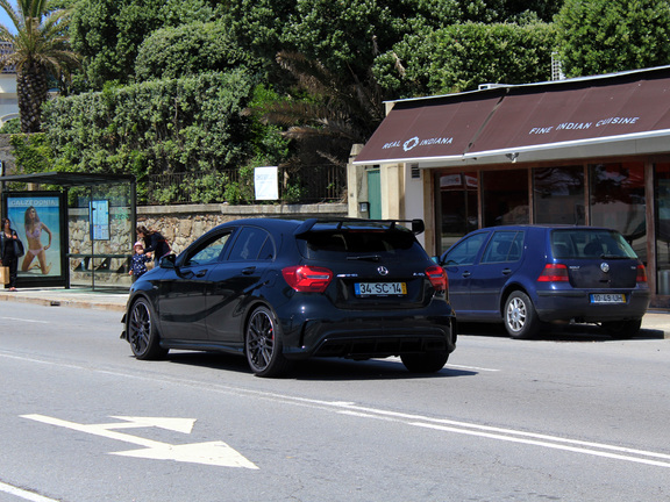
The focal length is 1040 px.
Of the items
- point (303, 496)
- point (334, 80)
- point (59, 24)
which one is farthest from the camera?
point (59, 24)

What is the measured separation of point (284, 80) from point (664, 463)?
88.2ft

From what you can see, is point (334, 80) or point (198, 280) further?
point (334, 80)

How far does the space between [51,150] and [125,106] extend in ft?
21.6

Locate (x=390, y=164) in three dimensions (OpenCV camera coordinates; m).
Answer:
(1.28, -2.01, 24.05)

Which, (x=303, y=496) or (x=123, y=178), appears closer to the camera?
(x=303, y=496)

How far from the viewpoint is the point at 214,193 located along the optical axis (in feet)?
102

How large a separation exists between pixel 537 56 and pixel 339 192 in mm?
6372

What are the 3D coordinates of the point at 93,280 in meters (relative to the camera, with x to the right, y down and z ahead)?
(-6.71, 0.82, 28.78)

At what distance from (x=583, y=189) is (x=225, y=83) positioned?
51.1 ft

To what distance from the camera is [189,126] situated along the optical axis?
34.0 metres

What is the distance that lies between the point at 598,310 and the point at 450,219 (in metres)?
8.76

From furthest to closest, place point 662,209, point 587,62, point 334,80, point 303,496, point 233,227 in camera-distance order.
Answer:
point 334,80, point 587,62, point 662,209, point 233,227, point 303,496

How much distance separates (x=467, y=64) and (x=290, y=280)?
57.0ft

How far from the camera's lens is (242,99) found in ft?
105

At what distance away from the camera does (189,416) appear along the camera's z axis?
27.1ft

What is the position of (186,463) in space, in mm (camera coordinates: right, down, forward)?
(-944, 1351, 6592)

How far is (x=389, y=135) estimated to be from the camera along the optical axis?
22.9 m

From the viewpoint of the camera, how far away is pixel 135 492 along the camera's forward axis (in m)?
5.86

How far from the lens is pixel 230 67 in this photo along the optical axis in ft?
123

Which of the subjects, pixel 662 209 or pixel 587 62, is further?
pixel 587 62

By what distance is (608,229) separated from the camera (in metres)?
15.2

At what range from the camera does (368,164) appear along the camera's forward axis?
934 inches
